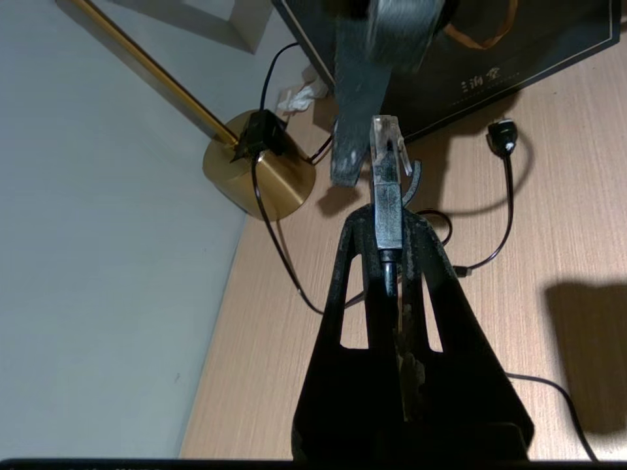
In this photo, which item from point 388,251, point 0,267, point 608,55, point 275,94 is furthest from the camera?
point 275,94

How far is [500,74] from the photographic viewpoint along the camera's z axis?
0.479 m

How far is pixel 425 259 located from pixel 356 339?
36.6 cm

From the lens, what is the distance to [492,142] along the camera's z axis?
1.522 feet

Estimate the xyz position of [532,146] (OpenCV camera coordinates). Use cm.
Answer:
(24.2, -9.8, 45.1)

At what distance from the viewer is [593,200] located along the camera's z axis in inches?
15.24

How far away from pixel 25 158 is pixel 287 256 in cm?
29.7

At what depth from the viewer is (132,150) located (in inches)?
20.07

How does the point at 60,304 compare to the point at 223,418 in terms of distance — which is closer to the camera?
the point at 60,304

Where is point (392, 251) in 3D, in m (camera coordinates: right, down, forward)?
(0.020, 0.004, 0.106)

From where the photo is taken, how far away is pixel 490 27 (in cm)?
43.5

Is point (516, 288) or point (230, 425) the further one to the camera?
point (230, 425)

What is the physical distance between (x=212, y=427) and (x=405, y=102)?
1.458 ft

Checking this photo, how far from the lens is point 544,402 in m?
0.331

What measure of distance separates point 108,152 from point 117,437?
301mm

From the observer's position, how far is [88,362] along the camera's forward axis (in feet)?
1.431

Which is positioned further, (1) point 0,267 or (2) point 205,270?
(2) point 205,270

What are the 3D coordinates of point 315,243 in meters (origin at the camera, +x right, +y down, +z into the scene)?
(0.004, 0.011, 0.559)

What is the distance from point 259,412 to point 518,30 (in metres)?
0.504

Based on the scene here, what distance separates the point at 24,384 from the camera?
38.8cm

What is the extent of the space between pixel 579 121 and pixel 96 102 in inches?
20.52

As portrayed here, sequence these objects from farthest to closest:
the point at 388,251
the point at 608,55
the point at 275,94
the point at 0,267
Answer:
the point at 275,94
the point at 608,55
the point at 0,267
the point at 388,251

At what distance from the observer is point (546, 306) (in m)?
0.365
